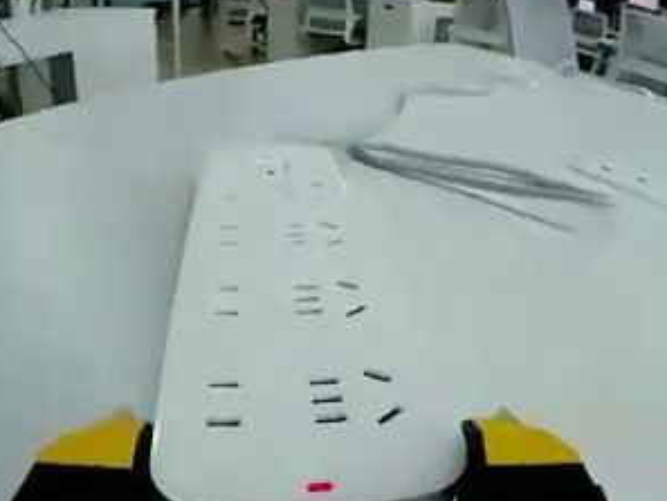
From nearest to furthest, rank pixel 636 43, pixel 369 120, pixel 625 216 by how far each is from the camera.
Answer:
pixel 625 216, pixel 369 120, pixel 636 43

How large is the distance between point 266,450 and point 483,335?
124mm

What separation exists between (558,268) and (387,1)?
139.92 inches

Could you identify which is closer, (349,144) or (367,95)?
(349,144)

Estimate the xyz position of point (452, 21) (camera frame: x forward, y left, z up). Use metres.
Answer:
(3.503, -1.012, 1.877)

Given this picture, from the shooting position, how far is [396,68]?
0.662 m

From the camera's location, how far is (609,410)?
0.151 m

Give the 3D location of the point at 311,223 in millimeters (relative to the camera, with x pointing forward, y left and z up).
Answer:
(180, 9, 10)

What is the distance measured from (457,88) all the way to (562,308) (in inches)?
17.55

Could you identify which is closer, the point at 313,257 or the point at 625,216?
the point at 313,257

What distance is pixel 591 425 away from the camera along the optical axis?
0.146 metres

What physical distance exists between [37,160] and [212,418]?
12.49 inches

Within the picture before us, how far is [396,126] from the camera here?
0.415 m

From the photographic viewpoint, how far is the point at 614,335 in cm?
18.7

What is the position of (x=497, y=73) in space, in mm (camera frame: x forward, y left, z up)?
(715, -277, 290)

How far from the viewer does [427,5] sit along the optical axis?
324.7 cm

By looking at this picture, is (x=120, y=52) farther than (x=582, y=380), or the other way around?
(x=120, y=52)

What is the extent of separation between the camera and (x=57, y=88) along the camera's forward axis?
1637mm

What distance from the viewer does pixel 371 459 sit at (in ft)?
0.291

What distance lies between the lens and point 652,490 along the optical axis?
0.118m

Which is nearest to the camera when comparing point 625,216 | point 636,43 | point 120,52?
point 625,216

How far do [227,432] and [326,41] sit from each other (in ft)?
14.320

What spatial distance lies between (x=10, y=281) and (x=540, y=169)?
14.69 inches
